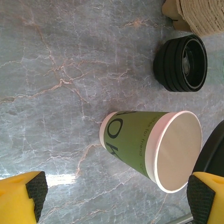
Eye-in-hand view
Looking down the gripper's axis, how far ahead of the tips is the green takeout coffee cup near (x=135, y=140)? Reply in plain English. -> Something like 90 millimetres.
I need to line up with the green takeout coffee cup near (x=135, y=140). How far sideways? Reply in plain English. -> Close to 19 millimetres right.
